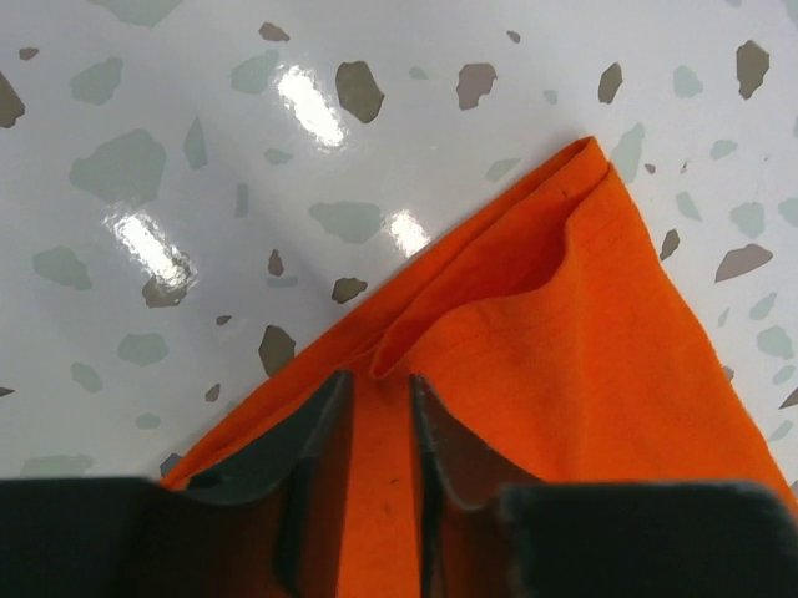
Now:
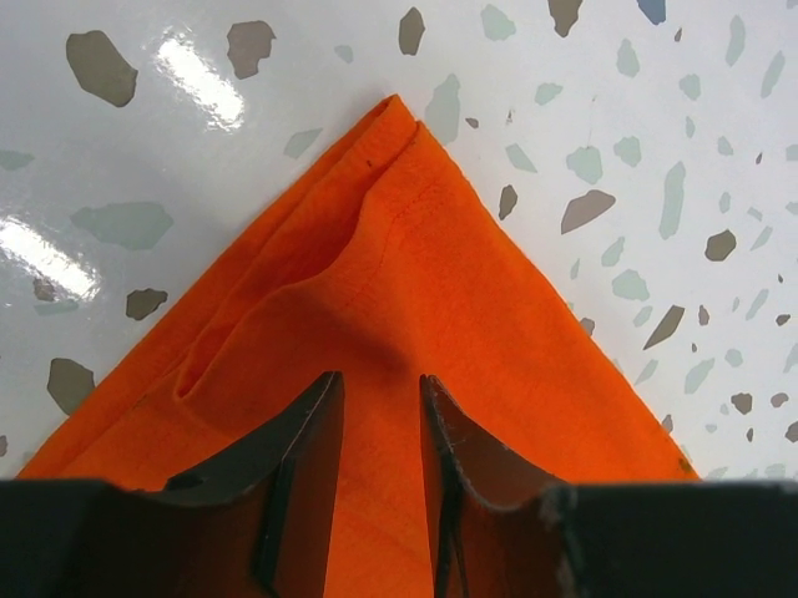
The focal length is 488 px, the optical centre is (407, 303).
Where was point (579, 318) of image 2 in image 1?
[721, 365]
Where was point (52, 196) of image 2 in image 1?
[299, 189]
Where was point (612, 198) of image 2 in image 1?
[770, 254]
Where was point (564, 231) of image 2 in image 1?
[718, 279]
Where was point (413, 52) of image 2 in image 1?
[608, 101]
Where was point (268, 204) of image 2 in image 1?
[464, 219]
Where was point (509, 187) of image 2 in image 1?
[673, 231]
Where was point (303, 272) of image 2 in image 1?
[485, 282]
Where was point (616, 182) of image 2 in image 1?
[776, 239]
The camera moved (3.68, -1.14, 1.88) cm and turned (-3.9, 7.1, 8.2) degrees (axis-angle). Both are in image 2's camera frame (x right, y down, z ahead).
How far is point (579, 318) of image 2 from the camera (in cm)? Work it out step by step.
Match in image 1: (721, 365)
Lens distortion: small
With the camera's turn undone = (721, 365) rotated by (3.9, -7.1, -8.2) degrees = (644, 291)
Shift in x = 644 - 579 = 65 px
Pixels from centre = 644 - 407 = 237 px
Depth = (focal length × move right - pixels from centre × move ahead) / shift = (488 × 3.68 - 237 × 1.88) / 65 = (1795.84 - 445.56) / 65 = 1350.28 / 65 = 20.8 cm
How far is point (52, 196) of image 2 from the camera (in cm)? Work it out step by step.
Match in image 1: (299, 189)
Lens distortion: small
With the camera's turn undone = (299, 189) rotated by (3.9, -7.1, -8.2) degrees = (212, 170)
Shift in x = 212 - 52 = 160 px
Pixels from centre = 212 - 407 = -195 px
Depth = (focal length × move right - pixels from centre × move ahead) / shift = (488 × 3.68 - (-195) × 1.88) / 160 = (1795.84 - (-366.6)) / 160 = 2162.44 / 160 = 13.5 cm
